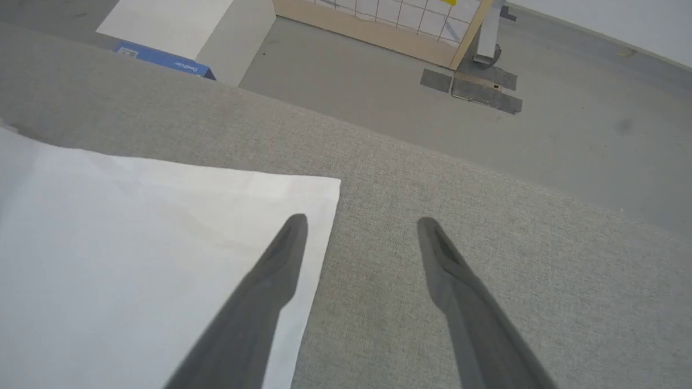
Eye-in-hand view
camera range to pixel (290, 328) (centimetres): 17.1
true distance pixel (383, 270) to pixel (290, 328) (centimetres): 6.9
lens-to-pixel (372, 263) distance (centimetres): 19.0
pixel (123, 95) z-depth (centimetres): 23.6
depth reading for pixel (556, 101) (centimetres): 66.2
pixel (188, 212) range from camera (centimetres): 19.3
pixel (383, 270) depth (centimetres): 18.9
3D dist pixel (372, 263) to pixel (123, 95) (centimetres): 24.9
